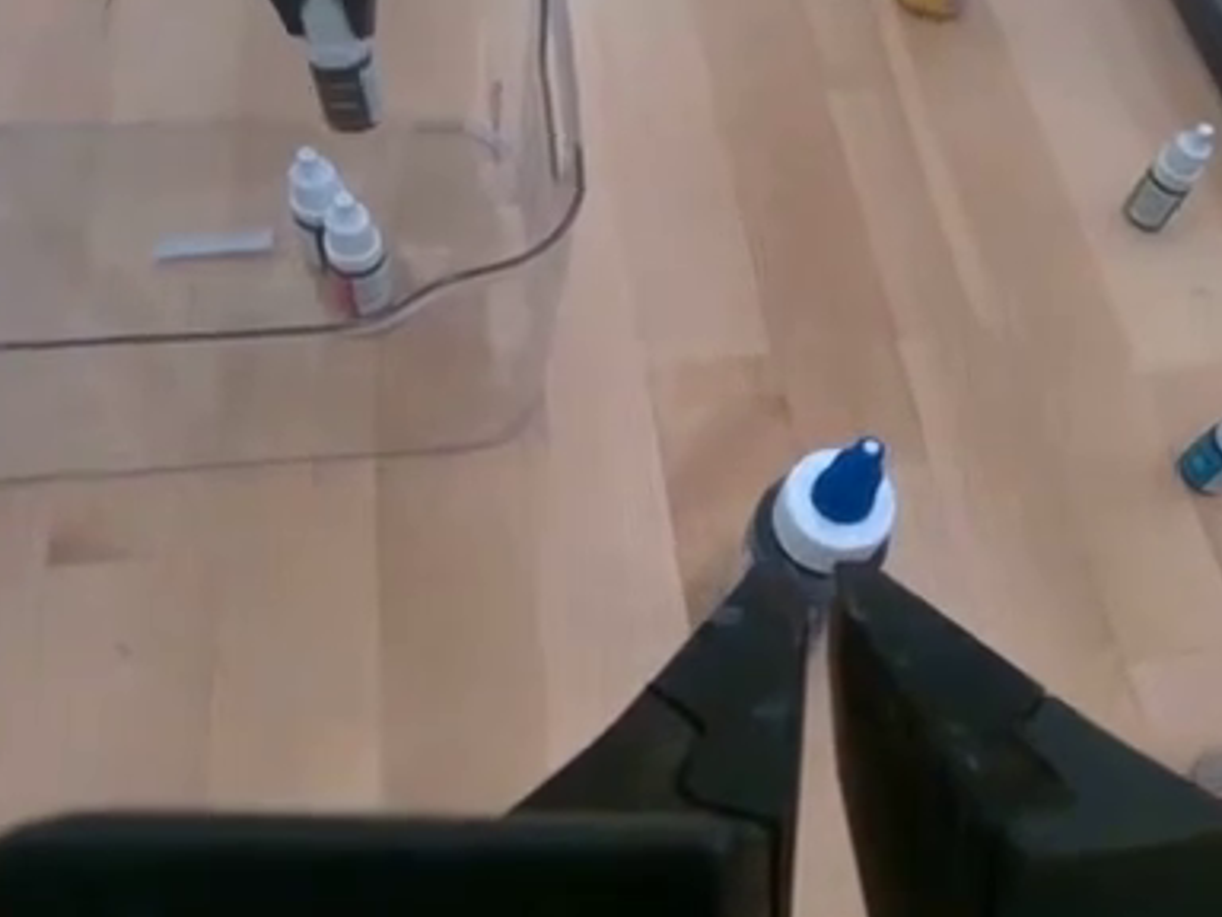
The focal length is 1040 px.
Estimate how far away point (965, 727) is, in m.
0.07
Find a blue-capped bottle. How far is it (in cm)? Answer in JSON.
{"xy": [822, 523], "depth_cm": 23.9}
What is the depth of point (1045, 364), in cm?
38.0
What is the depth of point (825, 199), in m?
0.41
